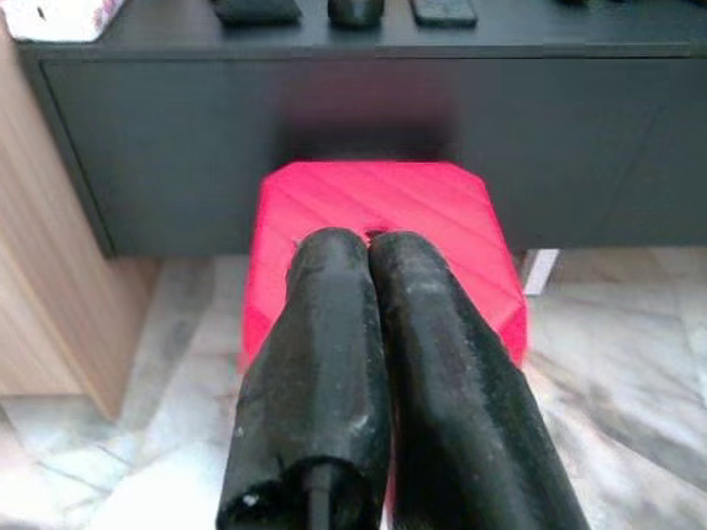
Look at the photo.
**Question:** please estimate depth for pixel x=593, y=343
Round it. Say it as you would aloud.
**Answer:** Thirty-nine inches

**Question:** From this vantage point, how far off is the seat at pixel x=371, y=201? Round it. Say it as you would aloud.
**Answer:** Twenty-three inches

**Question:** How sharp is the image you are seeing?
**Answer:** The image is somewhat soft and grainy, with little fine detail.

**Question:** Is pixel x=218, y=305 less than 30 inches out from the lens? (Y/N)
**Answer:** N

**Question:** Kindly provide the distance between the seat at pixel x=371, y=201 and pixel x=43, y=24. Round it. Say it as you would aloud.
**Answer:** Sixteen inches

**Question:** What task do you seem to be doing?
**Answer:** You seem to be reaching for the top of a pinkish-red padded stool, perhaps to grasp or move it.

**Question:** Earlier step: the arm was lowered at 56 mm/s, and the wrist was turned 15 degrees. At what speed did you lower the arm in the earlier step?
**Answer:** 56 mm/s

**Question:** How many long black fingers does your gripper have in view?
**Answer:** Two

